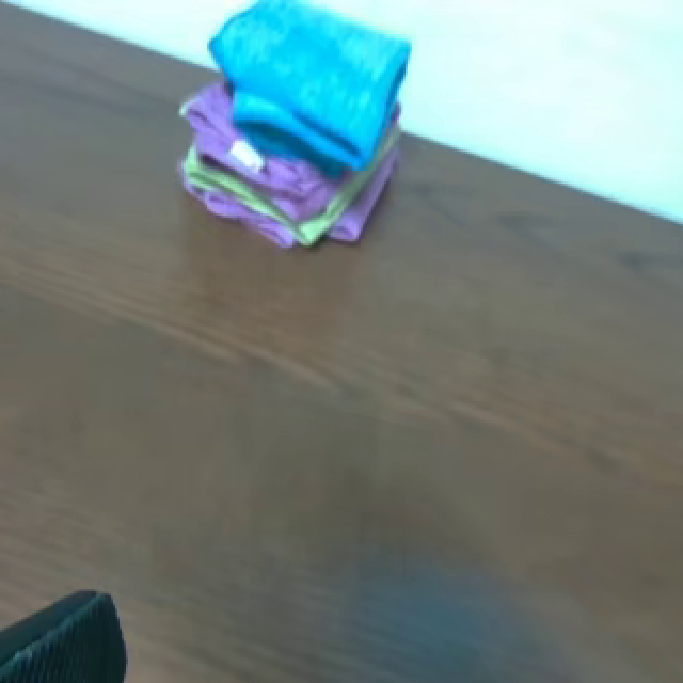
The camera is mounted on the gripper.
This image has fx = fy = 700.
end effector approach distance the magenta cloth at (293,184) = 396 millimeters.
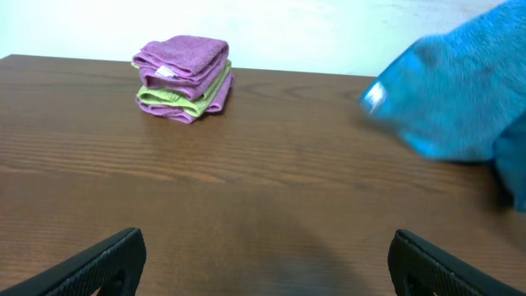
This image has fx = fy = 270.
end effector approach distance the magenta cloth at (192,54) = 349 millimeters.
